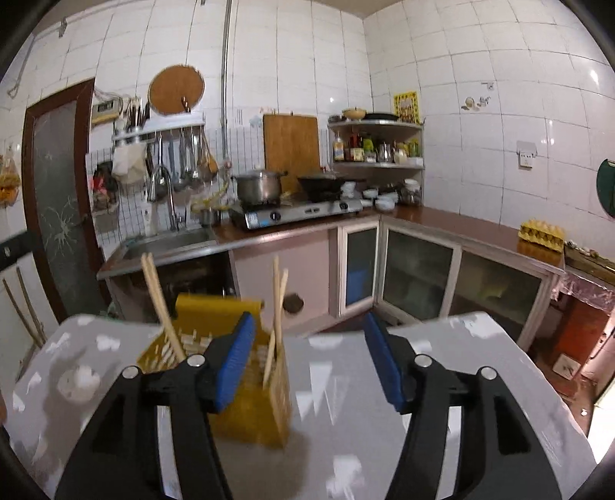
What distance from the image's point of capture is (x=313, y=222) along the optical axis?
1.232 meters

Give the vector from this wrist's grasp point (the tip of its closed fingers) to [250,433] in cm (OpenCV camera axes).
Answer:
(-6.5, 16.4, 7.1)

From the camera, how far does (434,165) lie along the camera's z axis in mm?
1527

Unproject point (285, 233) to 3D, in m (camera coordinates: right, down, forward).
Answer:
(-0.104, -0.088, 1.088)

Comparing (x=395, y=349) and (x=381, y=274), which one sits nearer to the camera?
(x=395, y=349)

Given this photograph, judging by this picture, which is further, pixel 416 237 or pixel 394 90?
pixel 394 90

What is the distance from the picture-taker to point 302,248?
4.083ft

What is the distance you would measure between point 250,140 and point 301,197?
1.724ft

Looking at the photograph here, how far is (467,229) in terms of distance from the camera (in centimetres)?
106.4

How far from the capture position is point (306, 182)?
1.373 meters

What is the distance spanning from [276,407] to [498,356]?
393 millimetres

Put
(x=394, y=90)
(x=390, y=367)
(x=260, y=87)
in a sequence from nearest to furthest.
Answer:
(x=390, y=367), (x=260, y=87), (x=394, y=90)

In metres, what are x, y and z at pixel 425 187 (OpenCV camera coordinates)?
(0.921, -0.513, 1.651)

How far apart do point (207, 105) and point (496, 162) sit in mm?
1907

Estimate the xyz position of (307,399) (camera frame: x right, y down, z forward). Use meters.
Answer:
(-0.002, 0.206, 0.285)

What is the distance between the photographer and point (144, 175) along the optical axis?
1.086m

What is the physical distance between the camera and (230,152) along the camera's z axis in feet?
4.527

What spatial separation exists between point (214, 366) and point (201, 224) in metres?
1.408

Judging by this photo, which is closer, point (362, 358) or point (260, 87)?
point (362, 358)

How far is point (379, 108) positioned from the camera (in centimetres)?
179.8

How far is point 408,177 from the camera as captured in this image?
172.2 cm

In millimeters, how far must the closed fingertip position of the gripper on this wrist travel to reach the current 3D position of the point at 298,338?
307

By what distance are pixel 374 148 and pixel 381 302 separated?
1188 millimetres

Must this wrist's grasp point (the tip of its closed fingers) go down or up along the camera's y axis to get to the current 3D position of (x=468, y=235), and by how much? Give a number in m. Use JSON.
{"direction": "up", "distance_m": 0.116}

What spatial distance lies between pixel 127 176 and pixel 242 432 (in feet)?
4.399

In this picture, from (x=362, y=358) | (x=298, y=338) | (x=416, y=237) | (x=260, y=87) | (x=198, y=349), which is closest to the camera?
(x=198, y=349)

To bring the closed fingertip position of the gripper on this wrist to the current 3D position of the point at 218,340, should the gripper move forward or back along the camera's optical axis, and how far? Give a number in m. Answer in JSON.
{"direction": "back", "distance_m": 0.038}
